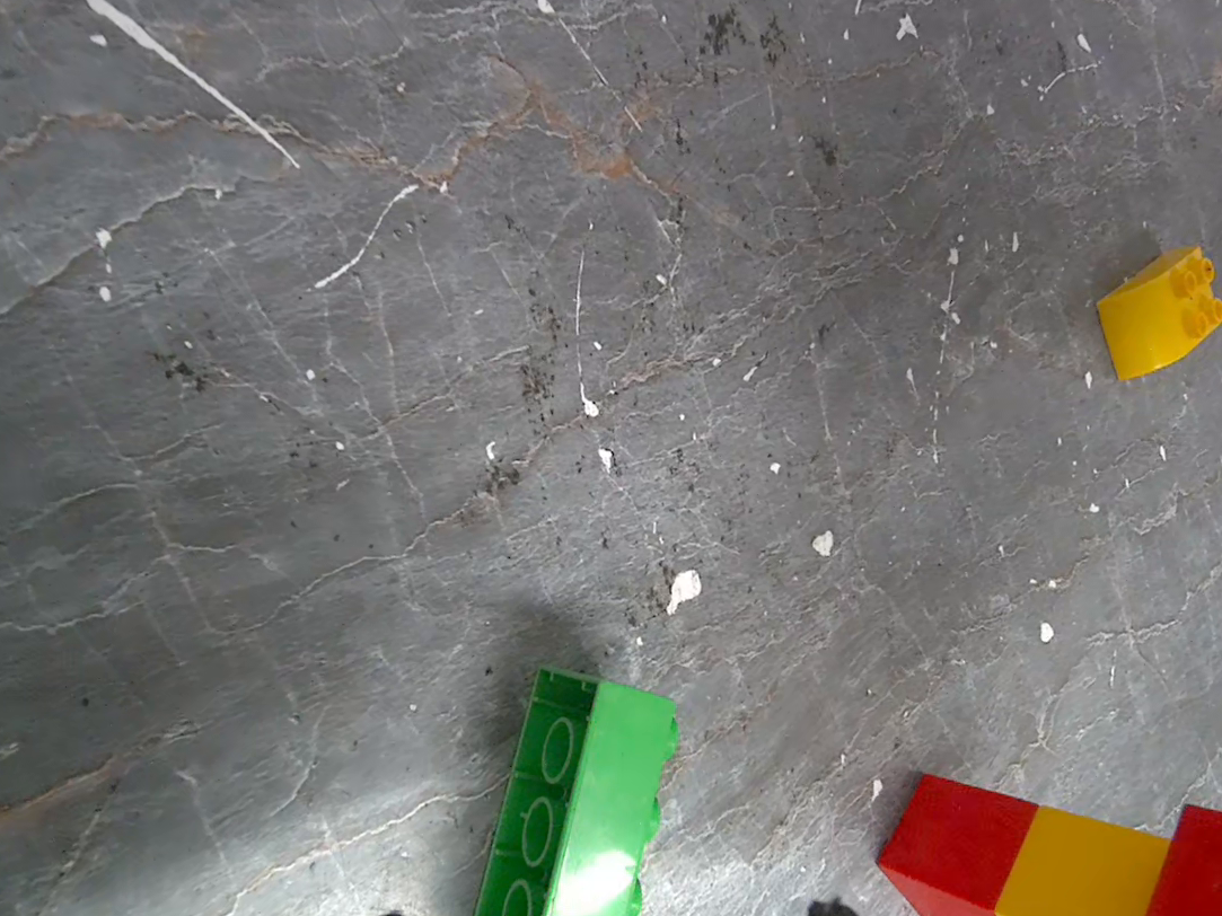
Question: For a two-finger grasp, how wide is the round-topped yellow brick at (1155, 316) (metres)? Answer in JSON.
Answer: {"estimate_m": 0.050}

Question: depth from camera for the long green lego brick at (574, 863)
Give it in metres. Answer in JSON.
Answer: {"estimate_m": 0.144}

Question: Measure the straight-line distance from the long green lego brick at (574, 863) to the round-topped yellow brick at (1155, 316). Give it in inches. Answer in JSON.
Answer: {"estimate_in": 11.6}

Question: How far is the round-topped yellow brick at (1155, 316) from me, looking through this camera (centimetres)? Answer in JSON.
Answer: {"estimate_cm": 29.1}

